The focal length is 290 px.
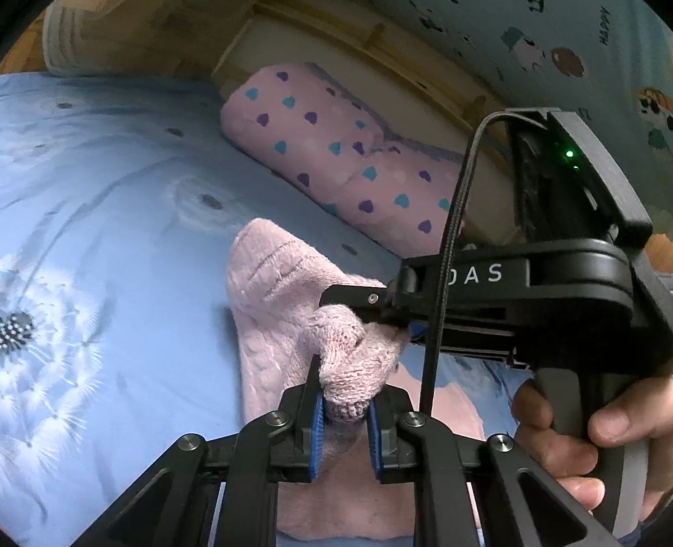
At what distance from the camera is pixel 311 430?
0.074 metres

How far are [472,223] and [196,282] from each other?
145.3 cm

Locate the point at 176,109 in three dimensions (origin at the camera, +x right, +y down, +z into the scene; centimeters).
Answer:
(-55.9, -57.9, 76.5)

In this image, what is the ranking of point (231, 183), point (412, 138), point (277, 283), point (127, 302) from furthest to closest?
point (412, 138) > point (231, 183) > point (127, 302) > point (277, 283)

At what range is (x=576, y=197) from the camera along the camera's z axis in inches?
3.22

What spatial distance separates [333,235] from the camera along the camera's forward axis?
710 millimetres

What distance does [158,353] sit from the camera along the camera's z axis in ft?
0.644

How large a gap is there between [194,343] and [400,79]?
1332mm

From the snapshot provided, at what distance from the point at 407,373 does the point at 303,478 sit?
1.208ft

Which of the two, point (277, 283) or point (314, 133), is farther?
point (314, 133)

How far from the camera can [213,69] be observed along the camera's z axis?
1.070 m

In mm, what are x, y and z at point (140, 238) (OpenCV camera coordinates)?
(-232, -45, 280)

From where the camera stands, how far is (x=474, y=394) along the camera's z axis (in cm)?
47.9

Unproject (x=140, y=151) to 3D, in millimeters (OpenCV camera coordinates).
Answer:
(-379, -242, 423)

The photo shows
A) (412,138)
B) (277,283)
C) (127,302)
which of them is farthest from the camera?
(412,138)

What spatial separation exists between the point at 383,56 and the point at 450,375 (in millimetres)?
1320

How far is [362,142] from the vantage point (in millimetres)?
776

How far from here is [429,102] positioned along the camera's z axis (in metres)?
1.108

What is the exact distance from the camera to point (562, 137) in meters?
0.088

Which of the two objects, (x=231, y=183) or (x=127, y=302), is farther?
(x=231, y=183)

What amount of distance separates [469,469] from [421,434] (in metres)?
0.018

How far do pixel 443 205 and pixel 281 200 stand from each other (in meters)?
0.475

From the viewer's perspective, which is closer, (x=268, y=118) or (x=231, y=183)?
(x=231, y=183)
